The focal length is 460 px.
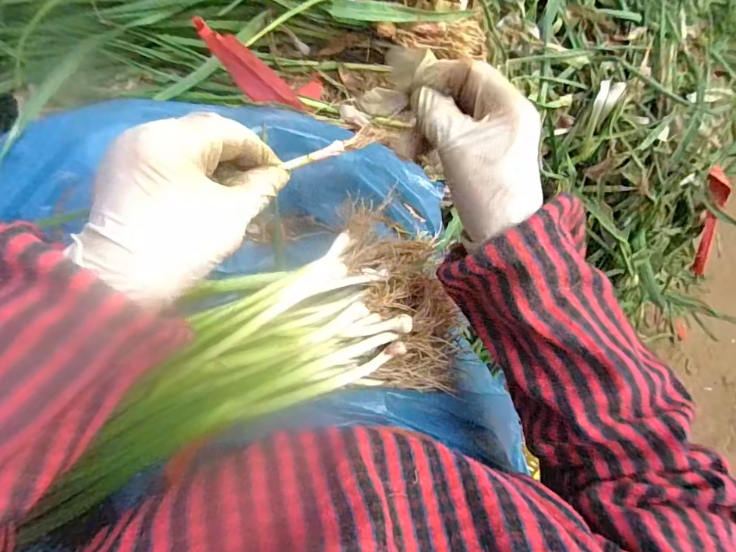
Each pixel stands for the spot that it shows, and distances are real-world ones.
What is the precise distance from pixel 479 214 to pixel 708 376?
3.110ft

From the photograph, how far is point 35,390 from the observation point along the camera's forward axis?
0.20 metres

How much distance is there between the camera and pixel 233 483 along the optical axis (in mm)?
232

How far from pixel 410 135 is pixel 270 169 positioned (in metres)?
0.09

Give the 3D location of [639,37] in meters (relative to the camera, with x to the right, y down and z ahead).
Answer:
(0.329, -0.288, 0.543)

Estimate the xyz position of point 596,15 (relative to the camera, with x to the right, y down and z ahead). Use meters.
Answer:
(0.271, -0.310, 0.536)

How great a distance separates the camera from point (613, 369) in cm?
26.9

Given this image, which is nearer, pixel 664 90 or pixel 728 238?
pixel 664 90

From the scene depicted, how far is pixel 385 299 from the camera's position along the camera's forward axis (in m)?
0.35

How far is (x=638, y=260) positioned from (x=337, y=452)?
1.910 feet

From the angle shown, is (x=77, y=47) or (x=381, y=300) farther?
(x=77, y=47)

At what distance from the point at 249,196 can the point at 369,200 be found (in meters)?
0.15

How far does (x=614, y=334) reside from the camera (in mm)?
286

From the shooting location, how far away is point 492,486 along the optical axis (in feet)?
0.74

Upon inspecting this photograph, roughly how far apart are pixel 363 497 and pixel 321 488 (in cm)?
2.7

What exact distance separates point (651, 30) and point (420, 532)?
2.043ft

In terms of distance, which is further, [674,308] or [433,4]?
[674,308]

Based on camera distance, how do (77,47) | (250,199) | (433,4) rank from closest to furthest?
(250,199) → (77,47) → (433,4)

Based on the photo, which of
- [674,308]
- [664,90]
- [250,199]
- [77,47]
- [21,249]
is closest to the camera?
[21,249]

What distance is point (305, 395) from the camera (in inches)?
13.60

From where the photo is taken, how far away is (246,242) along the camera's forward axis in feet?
1.23

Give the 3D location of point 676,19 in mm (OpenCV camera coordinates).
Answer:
(391, -324, 566)

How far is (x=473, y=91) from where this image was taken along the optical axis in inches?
10.43
